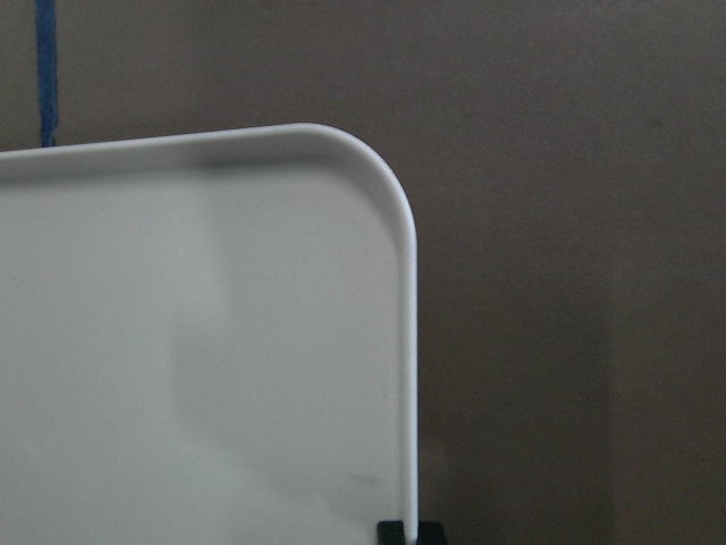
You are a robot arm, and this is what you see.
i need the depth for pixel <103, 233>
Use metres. 0.210 m
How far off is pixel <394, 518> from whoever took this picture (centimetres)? 18.5 cm
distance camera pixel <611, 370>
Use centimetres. 17.6 cm
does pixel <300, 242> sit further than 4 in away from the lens yep
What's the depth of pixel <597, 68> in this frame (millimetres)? 171 mm
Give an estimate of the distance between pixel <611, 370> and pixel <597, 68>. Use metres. 0.100 m
